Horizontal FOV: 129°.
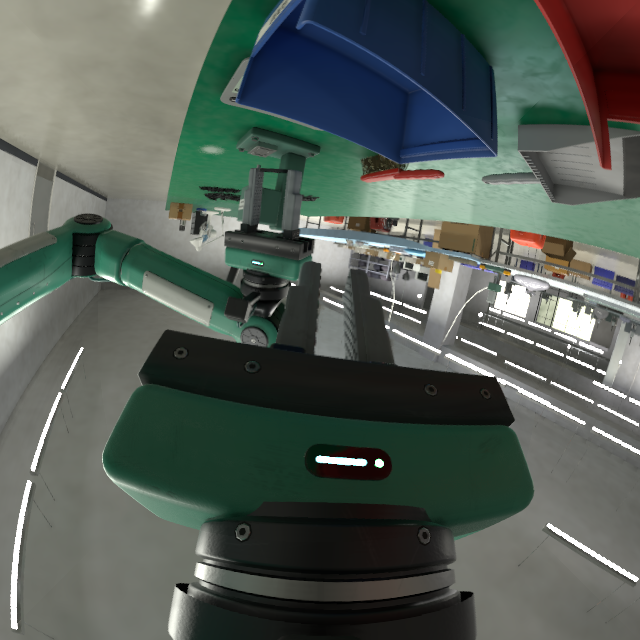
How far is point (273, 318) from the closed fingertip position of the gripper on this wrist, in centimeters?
22.3

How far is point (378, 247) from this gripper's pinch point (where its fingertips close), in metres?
6.379

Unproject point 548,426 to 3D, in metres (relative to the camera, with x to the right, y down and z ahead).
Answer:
(4.328, 2.017, 3.867)

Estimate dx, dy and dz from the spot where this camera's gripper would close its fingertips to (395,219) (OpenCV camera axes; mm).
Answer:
(1188, -1567, 4021)

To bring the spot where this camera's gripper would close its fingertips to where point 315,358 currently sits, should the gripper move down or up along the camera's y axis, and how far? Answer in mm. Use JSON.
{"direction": "down", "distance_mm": 34}

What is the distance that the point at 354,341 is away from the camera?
111mm

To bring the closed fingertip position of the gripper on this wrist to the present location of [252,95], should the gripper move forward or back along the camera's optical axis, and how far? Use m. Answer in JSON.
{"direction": "forward", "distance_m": 0.055}

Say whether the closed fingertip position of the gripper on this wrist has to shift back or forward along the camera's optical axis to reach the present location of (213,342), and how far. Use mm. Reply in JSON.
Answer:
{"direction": "back", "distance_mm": 86}

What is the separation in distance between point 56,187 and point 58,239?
5.482 m

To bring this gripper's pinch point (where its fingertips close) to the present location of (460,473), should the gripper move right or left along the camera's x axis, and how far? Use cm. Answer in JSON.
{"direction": "right", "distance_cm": 2.6}

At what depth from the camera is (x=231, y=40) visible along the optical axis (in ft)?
0.719

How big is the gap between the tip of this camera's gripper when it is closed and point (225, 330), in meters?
0.260

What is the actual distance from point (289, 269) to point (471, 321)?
46.674 ft

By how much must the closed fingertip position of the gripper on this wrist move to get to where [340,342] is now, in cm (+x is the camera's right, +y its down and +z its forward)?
(49.9, 57.9, 681.2)

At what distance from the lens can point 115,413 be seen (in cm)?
273.4

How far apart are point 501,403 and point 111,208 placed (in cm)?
1088.0

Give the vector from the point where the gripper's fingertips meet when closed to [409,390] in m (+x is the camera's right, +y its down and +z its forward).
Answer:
(0.018, 0.043, -0.088)

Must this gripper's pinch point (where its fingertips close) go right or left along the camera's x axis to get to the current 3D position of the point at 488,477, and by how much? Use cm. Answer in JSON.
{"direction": "right", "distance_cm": 3.4}

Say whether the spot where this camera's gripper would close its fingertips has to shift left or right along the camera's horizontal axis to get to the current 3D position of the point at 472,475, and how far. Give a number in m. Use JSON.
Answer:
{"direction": "right", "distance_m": 0.029}

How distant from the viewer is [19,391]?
2.172 m
